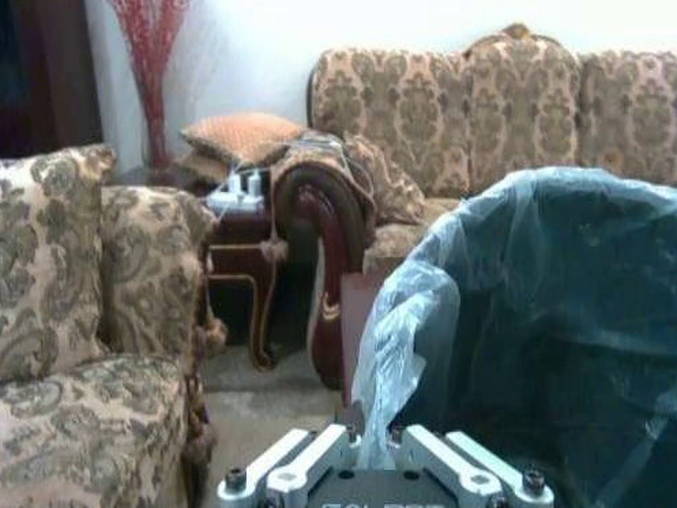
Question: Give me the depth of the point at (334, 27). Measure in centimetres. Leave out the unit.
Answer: 224.4

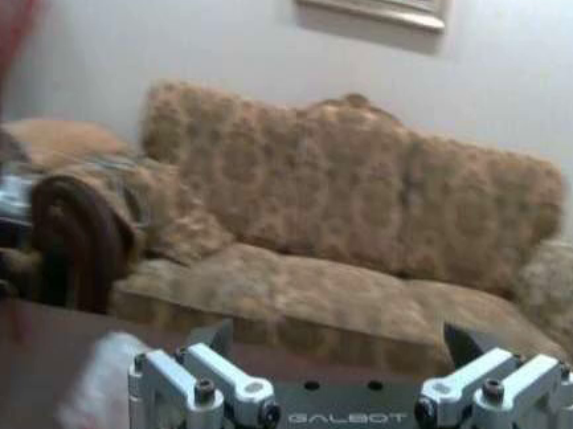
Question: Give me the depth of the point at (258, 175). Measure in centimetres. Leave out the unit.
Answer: 198.2

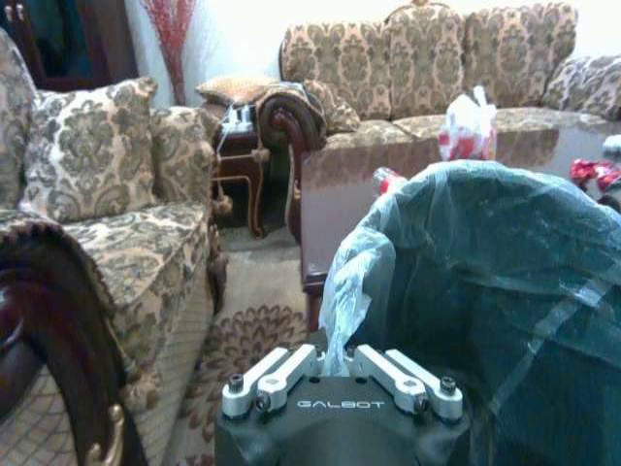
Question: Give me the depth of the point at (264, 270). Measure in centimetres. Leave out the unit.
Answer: 165.5

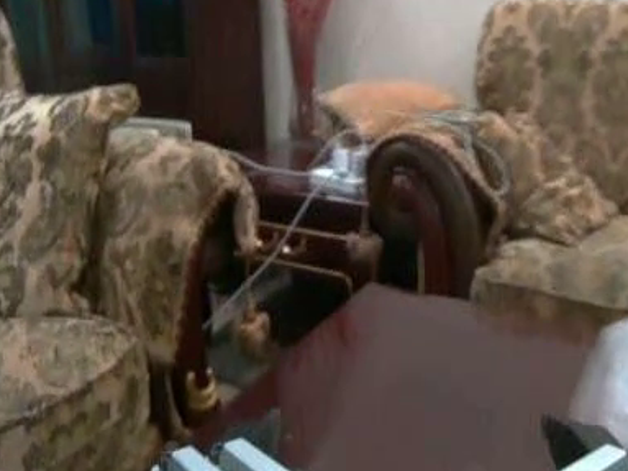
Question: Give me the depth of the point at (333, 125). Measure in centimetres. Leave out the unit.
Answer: 194.2

